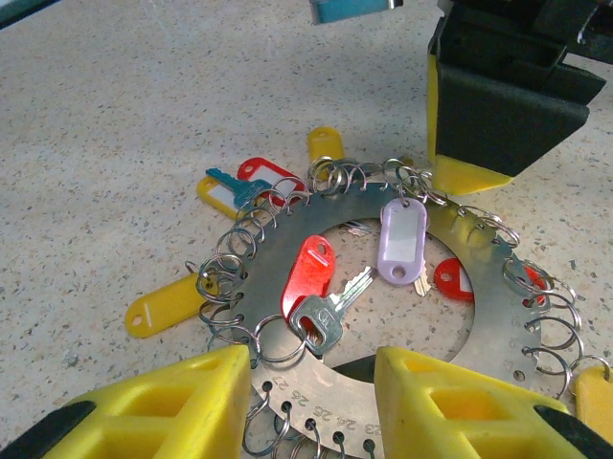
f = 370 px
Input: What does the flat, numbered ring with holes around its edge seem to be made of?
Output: Shiny metal
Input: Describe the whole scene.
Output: A large flat ring lies on a speckled pale surface, with many small split rings looped through holes along its edge. Keys and plastic tags in red, yellow and pale purple are spread around and inside it. Yellow gripper fingers reach in from the bottom of the view, and a black and yellow object stands at the upper right.
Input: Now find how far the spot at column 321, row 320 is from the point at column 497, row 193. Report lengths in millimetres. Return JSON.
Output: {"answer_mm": 126}
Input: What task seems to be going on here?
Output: Handling or sorting tagged keys
